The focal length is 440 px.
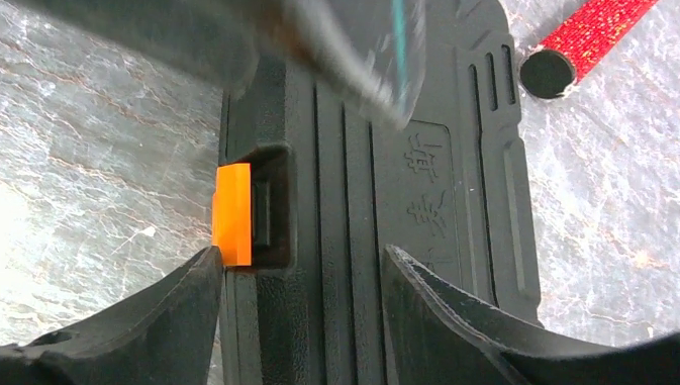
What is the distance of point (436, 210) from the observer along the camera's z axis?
0.611ft

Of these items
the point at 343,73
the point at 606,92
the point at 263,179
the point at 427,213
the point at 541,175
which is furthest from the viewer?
the point at 606,92

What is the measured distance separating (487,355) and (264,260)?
10.3cm

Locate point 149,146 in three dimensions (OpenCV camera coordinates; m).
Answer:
(-0.087, -0.021, 0.193)

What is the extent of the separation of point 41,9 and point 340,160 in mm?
106

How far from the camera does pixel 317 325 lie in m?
0.152

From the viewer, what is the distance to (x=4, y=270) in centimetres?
15.8

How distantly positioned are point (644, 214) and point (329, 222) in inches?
13.31

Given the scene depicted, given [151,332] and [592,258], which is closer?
[151,332]

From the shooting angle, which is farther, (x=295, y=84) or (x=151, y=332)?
(x=295, y=84)

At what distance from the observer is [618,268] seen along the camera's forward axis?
13.79 inches

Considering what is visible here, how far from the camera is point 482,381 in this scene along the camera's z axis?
6.6 cm

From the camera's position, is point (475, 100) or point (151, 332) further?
point (475, 100)

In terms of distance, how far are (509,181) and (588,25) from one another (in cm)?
19.3

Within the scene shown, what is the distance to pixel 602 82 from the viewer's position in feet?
1.266

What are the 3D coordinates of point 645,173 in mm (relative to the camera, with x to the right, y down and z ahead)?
(261, -16, 393)

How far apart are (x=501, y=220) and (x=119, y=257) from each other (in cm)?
16.9

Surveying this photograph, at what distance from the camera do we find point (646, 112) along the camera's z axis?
0.411m

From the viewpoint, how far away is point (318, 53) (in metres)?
0.062

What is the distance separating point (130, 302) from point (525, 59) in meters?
0.311

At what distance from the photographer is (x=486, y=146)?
0.674 feet

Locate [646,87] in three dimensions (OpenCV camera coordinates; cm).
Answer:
(27.7, -9.5, 41.9)

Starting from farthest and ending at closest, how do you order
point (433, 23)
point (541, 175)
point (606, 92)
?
point (606, 92) > point (541, 175) > point (433, 23)
